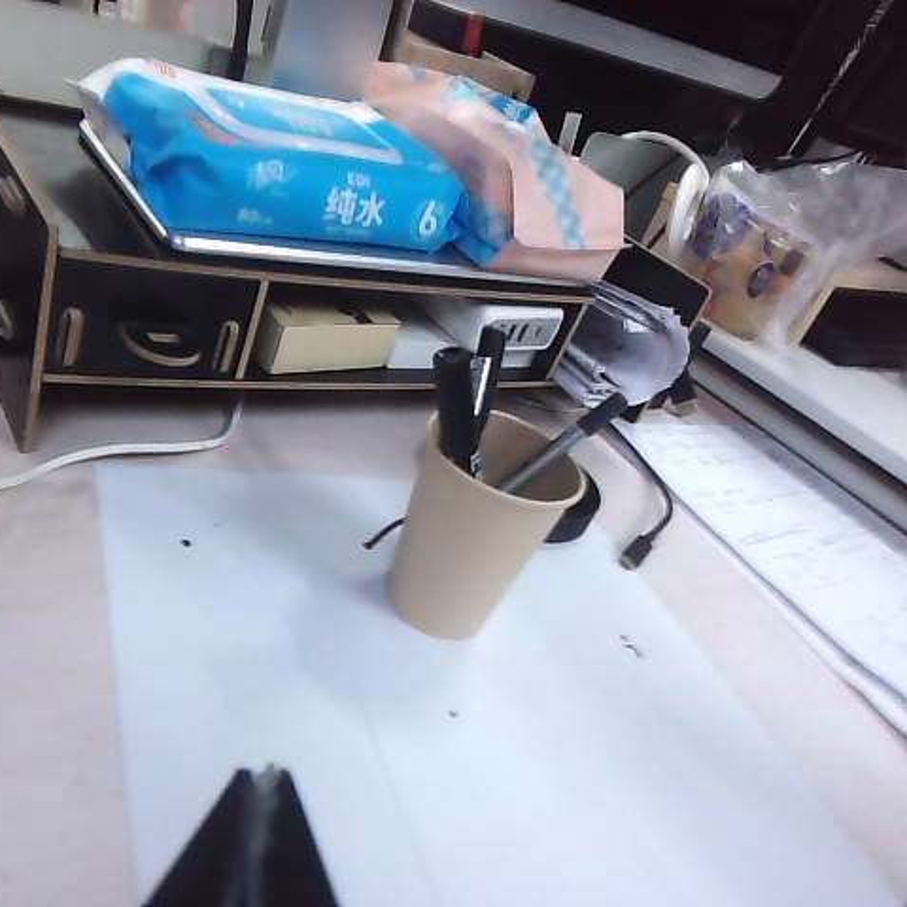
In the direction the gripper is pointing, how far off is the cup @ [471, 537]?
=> I'd say 246mm.
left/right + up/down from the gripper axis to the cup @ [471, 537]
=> Aligning the claw with the cup @ [471, 537] in the gripper's own frame takes 60mm to the right and 133mm down.
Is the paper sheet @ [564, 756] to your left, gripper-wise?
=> No.
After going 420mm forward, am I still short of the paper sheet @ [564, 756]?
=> No.
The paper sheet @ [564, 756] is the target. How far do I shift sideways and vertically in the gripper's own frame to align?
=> It's 99mm to the right and 214mm down in the gripper's frame.
